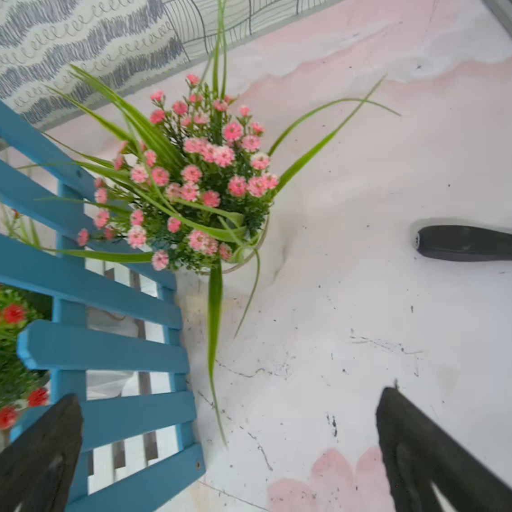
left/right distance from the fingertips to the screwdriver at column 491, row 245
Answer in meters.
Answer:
Right by 0.194 m.
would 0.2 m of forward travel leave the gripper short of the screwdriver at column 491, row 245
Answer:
No.
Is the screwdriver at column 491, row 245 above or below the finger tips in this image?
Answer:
Above.
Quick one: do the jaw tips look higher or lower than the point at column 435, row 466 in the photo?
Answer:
Higher.
